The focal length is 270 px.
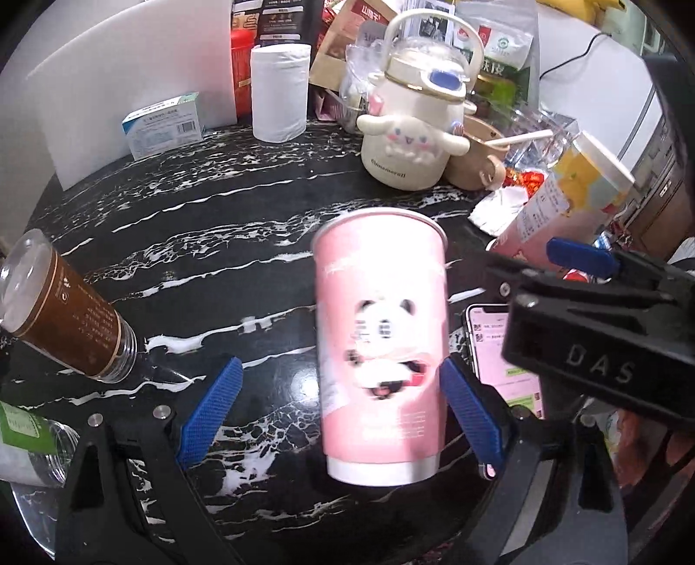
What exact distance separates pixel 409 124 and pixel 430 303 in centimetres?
16.6

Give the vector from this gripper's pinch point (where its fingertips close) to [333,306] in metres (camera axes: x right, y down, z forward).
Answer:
(-0.004, -0.020, 0.009)

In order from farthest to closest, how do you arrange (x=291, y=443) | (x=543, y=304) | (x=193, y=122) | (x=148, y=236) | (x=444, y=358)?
(x=193, y=122) > (x=148, y=236) > (x=291, y=443) > (x=444, y=358) > (x=543, y=304)

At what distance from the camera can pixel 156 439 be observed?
0.056 m

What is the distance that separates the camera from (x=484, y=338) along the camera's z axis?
0.195 m

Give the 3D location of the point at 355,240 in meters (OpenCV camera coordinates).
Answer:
(0.007, -0.020, 0.142)

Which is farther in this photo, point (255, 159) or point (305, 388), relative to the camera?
point (255, 159)

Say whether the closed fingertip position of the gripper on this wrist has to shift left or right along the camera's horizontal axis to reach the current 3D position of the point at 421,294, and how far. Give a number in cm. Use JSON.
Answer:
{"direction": "right", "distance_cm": 4.0}

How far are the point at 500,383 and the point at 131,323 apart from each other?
1.024 feet

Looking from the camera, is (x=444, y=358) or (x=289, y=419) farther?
(x=289, y=419)

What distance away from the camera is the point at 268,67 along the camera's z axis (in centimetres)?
23.6

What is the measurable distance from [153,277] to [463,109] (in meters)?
0.341

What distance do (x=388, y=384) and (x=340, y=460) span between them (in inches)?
1.88

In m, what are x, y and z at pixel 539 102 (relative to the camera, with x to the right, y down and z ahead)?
(0.388, -0.346, 0.328)

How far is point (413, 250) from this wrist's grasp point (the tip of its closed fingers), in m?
0.062

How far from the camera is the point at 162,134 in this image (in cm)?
28.6

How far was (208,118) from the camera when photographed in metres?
0.331

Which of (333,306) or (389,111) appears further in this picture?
(389,111)

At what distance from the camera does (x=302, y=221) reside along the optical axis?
0.830 ft

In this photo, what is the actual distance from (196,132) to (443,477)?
491 mm

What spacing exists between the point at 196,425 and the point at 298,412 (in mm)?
101

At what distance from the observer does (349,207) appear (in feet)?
0.885

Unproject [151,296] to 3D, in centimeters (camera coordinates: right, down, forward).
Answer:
(-16.8, 1.6, 19.1)

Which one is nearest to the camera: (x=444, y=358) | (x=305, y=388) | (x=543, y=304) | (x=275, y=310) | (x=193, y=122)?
(x=543, y=304)

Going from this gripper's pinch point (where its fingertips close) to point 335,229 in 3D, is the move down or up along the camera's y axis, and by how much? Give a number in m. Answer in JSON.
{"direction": "up", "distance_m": 0.063}

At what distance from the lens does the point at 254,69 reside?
0.244 meters

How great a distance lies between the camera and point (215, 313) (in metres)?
0.192
